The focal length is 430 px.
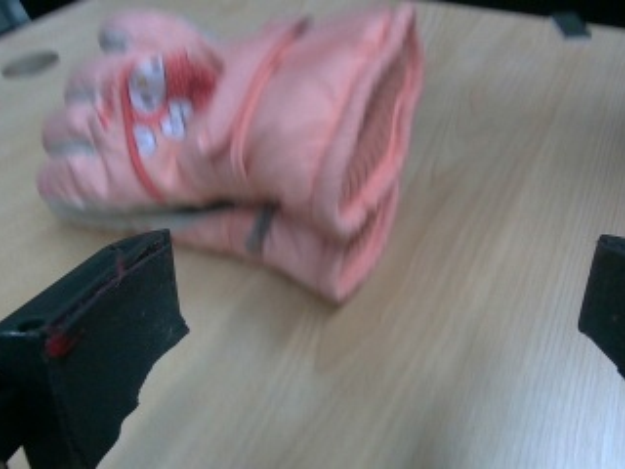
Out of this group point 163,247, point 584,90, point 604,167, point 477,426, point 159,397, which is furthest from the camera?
point 584,90

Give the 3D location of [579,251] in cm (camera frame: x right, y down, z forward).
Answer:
(13.2, 0.8, 20.0)

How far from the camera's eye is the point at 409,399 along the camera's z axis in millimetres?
165

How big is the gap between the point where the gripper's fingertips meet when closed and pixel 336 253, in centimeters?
7.0

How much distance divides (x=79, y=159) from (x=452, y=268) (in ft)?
0.602

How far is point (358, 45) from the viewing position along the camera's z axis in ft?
0.557

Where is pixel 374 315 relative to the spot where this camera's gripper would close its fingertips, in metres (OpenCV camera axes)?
(0.011, 0.029, 0.079)

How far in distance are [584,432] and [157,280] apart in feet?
0.521

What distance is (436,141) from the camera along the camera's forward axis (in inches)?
10.52

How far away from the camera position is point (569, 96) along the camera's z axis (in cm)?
28.4

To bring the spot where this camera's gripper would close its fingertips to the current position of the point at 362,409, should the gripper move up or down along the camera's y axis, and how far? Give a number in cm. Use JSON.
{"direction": "down", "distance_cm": 6.1}

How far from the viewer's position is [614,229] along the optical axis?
20.6cm

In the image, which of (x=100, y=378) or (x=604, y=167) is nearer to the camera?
(x=100, y=378)

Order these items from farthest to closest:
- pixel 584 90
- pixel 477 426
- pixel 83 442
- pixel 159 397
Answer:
pixel 584 90, pixel 159 397, pixel 477 426, pixel 83 442

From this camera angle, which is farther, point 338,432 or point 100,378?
point 338,432

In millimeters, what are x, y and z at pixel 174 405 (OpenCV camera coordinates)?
(-56, 70, 176)

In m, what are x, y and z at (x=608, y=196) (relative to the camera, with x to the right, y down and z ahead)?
(0.162, -0.021, 0.221)

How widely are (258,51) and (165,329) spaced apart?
0.136m

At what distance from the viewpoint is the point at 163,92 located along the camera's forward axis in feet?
0.612

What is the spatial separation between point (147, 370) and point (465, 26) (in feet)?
1.299

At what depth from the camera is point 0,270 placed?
0.238 m

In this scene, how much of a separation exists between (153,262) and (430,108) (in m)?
0.256

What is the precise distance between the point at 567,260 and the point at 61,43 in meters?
0.481

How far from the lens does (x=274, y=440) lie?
0.532 ft

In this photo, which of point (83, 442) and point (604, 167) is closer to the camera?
point (83, 442)

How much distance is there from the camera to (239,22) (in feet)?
1.396

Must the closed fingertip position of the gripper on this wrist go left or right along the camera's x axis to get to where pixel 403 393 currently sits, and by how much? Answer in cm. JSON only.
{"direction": "right", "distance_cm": 1.9}
